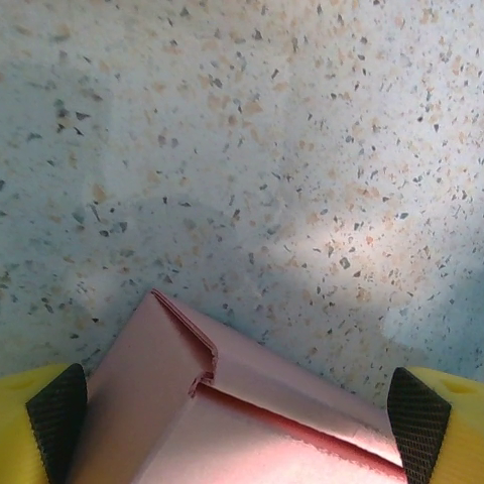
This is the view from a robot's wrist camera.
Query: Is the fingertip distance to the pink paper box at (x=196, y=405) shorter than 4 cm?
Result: yep
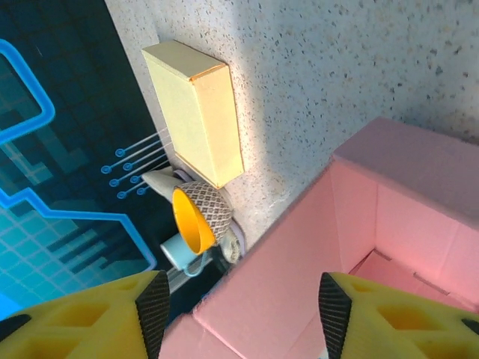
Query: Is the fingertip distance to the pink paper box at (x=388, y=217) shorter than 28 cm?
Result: yep
